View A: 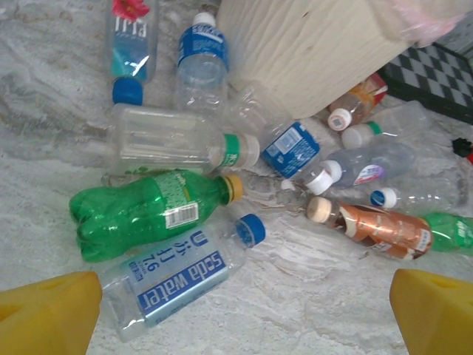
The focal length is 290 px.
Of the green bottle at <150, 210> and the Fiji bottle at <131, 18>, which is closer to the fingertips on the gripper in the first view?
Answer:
green bottle
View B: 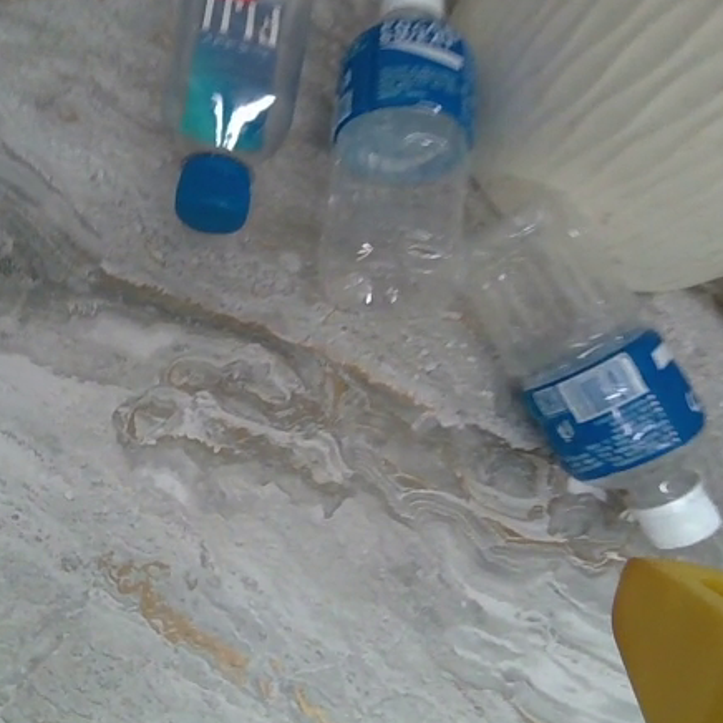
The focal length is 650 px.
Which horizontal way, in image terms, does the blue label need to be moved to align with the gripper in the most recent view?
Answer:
left
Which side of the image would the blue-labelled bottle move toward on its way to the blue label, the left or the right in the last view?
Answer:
right
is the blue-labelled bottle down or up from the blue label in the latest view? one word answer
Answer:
up
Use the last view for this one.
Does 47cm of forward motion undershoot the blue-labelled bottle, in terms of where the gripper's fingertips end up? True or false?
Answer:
false
